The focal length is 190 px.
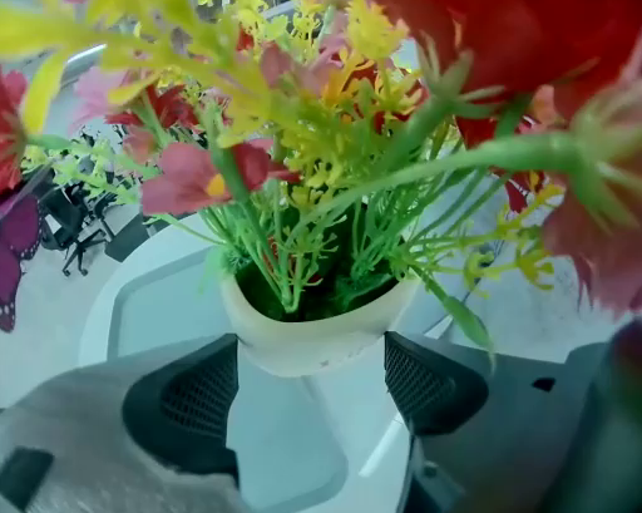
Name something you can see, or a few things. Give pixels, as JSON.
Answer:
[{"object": "pot", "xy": [315, 331]}]

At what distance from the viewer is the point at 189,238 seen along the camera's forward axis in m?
0.320

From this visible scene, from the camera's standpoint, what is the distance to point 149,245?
311 millimetres

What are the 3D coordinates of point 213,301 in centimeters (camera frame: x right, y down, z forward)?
(-14.2, 6.2, 22.9)

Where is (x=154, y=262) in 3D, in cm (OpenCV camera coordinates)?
(-30.5, 1.6, 28.0)

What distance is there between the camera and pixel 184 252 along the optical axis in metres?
0.296

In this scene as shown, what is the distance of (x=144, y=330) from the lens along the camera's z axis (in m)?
0.195

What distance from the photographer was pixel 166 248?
0.996ft

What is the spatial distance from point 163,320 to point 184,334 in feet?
0.153

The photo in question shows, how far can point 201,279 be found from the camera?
0.253 meters

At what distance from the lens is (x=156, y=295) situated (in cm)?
23.2

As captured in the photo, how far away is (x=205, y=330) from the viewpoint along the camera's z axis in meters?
0.203
